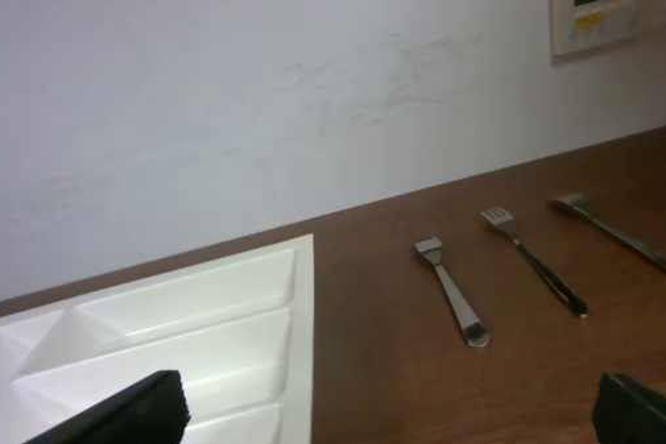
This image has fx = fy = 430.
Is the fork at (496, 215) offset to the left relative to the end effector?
no
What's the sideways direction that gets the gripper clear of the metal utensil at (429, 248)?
left
